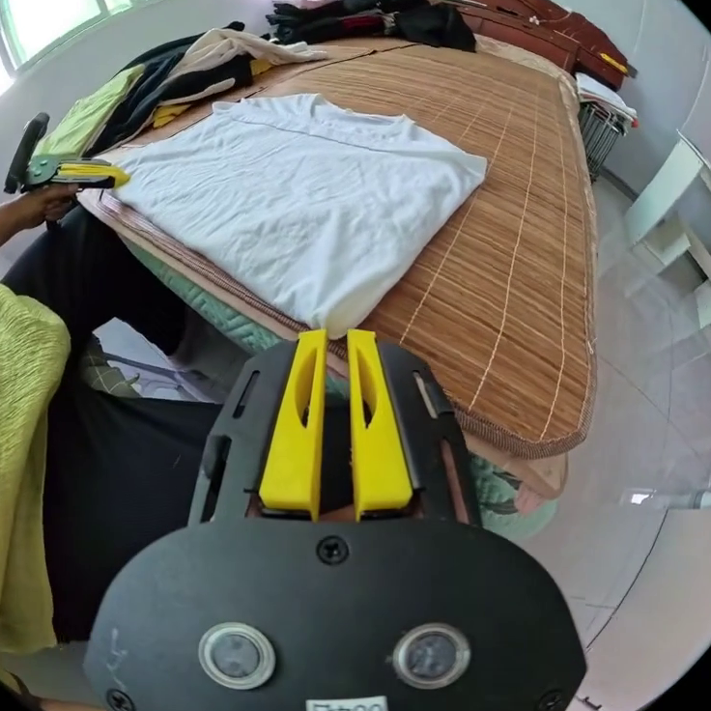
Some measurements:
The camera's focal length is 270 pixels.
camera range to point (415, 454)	7.0 cm
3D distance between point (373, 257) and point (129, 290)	53.1 cm
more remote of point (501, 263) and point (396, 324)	point (501, 263)
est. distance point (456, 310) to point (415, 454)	15.6 cm
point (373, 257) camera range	19.1 cm
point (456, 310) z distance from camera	20.0 cm
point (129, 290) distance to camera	42.2 cm
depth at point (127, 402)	19.4 cm
